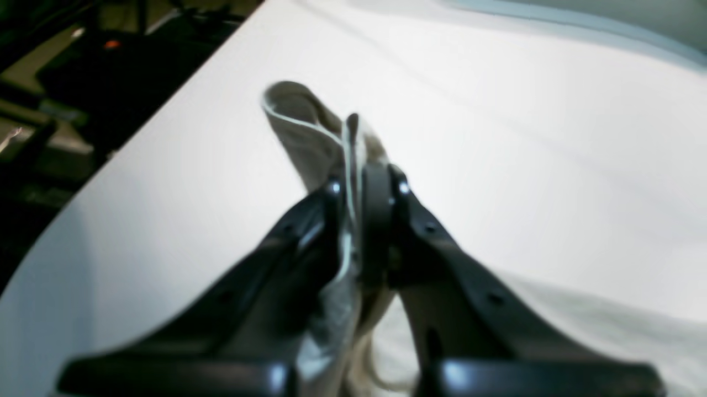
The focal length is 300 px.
<question>Point 331,62 or point 680,325: which one is nearer the camera?</question>
<answer>Point 680,325.</answer>
<question>Any idea how far point 599,315 is from point 626,39?</question>
<answer>56.2 cm.</answer>
<question>What's the depth to point 599,315?</question>
<answer>21.9 cm.</answer>
<question>Measure how much further back point 626,39 is relative to point 418,113.</question>
<answer>15.2 cm.</answer>
